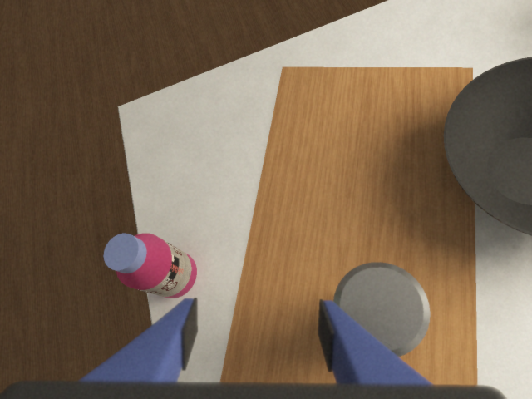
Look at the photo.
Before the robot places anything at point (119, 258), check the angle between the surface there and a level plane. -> 0°
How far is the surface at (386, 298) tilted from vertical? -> 90°
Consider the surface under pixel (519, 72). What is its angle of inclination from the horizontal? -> 58°
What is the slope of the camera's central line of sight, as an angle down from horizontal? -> 65°
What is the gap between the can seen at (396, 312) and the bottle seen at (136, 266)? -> 15 cm
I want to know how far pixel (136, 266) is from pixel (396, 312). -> 20 cm
